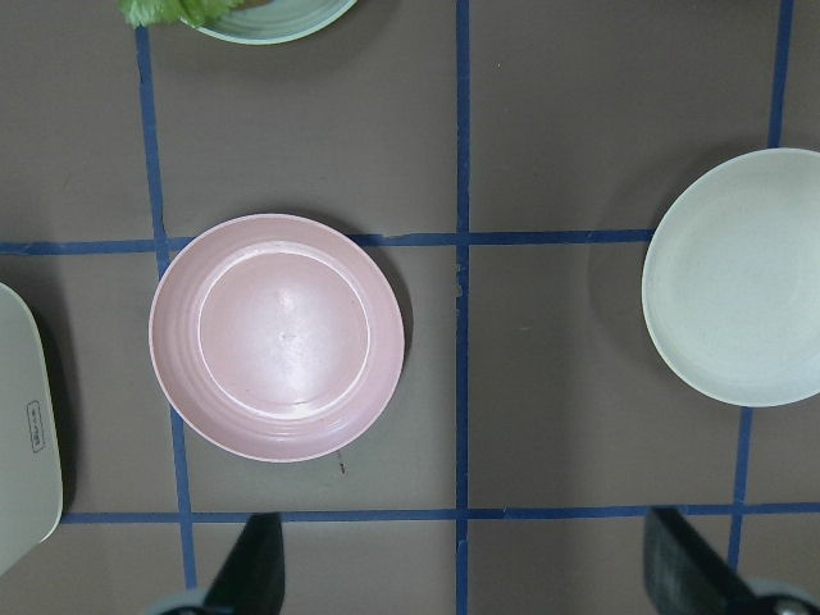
width check, the pink plate vs 9.5 centimetres: is it wider
yes
